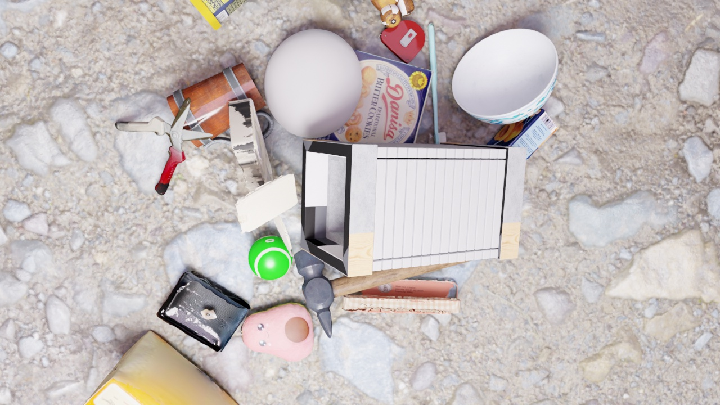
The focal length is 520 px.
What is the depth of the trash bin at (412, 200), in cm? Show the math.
Edge pixels: (301, 207), (521, 214)
Real span across the line of sight ≈ 28.2 cm
Span in the image = √((521 - 301)² + (214 - 207)²) = 220 px
Depth = focal length × real span / span in the image = 520 × 28.2 / 220 = 66.7 cm
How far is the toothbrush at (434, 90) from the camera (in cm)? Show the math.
Edge pixels: (430, 22), (440, 143)
Real span across the line of sight ≈ 17.8 cm
Span in the image = √((440 - 430)² + (143 - 22)²) = 121 px
Depth = focal length × real span / span in the image = 520 × 17.8 / 121 = 76.5 cm
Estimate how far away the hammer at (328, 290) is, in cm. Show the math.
Edge pixels: (304, 298), (454, 310)
Real span across the line of sight ≈ 22.5 cm
Span in the image = √((454 - 304)² + (310 - 298)²) = 150 px
Depth = focal length × real span / span in the image = 520 × 22.5 / 150 = 78.0 cm
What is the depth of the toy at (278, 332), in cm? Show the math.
Edge pixels: (241, 332), (313, 332)
Real span across the line of sight ≈ 11.0 cm
Span in the image = 313 - 241 = 72 px
Depth = focal length × real span / span in the image = 520 × 11.0 / 72 = 79.4 cm
